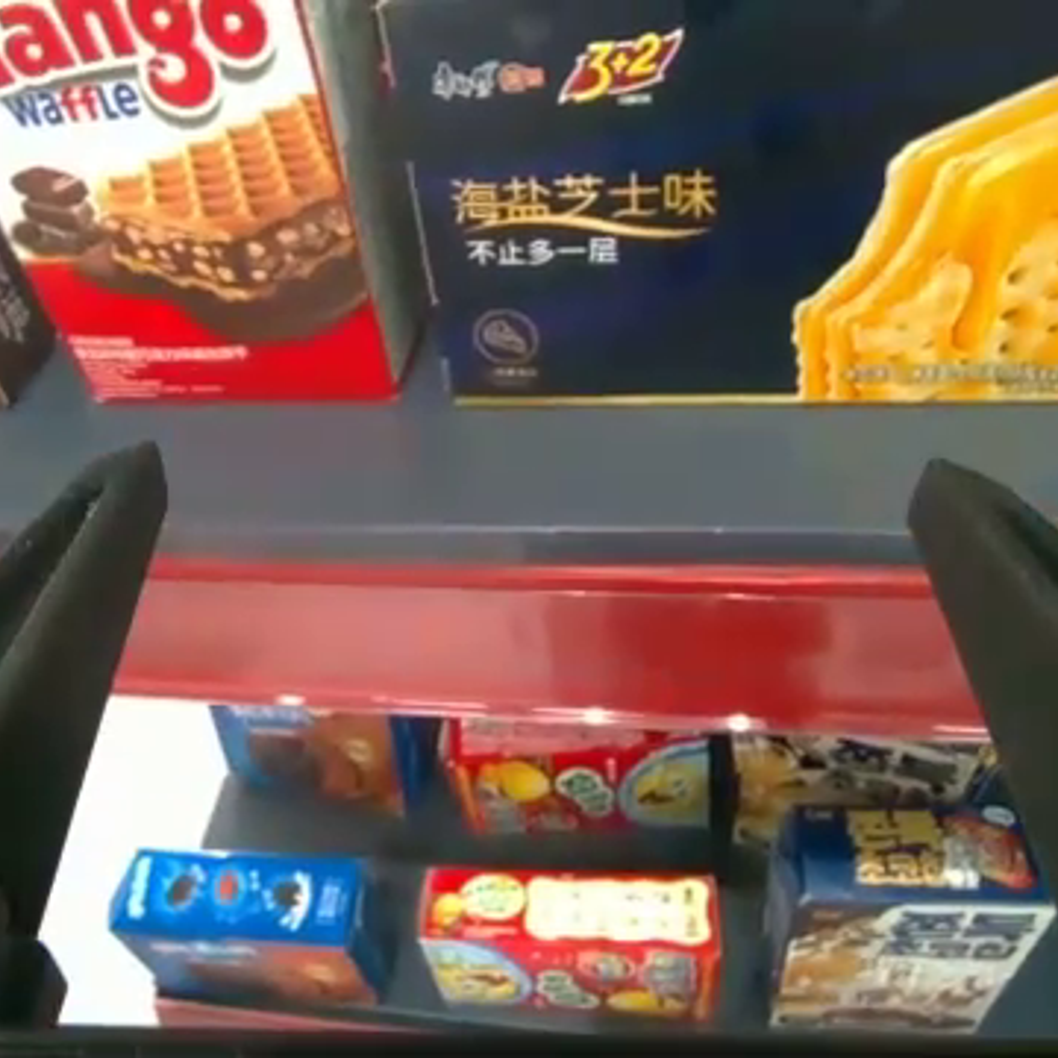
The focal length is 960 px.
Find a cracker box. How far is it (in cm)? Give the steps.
Location: (542, 938)
Endpoints: (423, 932), (719, 949)
Span in the image = √((719 − 423)² + (949 − 932)²) = 296 px
Real span ≈ 14.5 cm
Depth = focal length × real span / span in the image = 960 × 14.5 / 296 = 47.0 cm
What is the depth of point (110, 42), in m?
0.192
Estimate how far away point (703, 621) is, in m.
0.211
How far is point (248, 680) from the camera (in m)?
0.248
